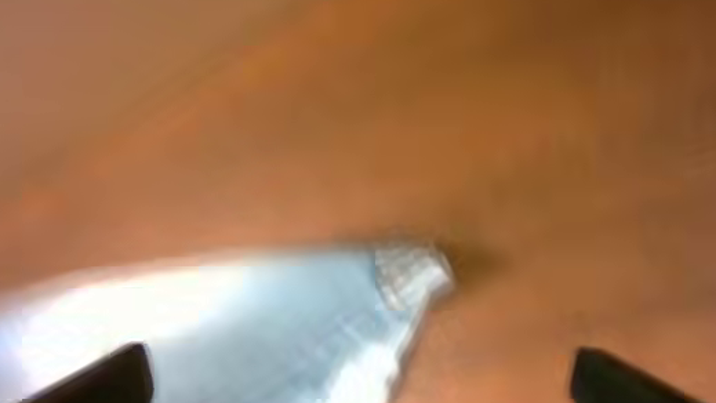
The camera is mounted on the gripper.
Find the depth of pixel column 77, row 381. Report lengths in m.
Seen from the camera, pixel column 77, row 381 lies at a depth of 0.07 meters.
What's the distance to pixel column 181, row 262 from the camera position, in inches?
Measured from the camera, pixel column 181, row 262 is 14 inches away.
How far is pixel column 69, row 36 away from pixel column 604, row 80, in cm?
Between pixel column 69, row 36 and pixel column 604, row 80, the distance is 33 centimeters.
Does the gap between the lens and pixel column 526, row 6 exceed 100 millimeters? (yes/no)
yes
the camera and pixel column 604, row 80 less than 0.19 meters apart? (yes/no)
no
